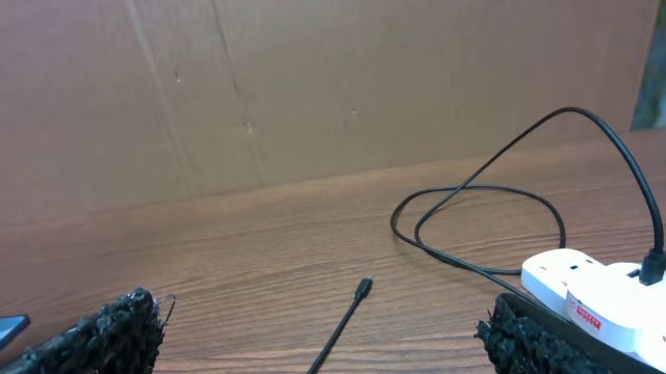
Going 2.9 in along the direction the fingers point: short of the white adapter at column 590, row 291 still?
yes
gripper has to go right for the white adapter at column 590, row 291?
yes
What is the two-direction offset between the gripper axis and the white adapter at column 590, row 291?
right 7.5 in / down 4.0 in
